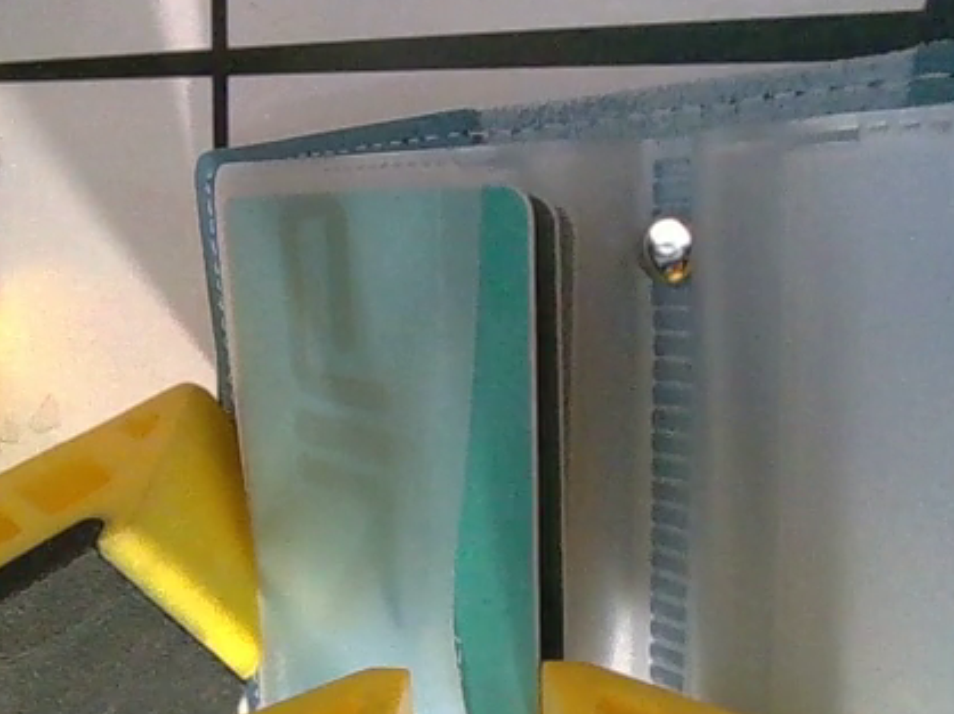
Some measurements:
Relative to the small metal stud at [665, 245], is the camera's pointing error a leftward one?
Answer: yes
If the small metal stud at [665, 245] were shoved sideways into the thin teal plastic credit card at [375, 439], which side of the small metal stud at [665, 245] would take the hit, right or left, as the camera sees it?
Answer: left
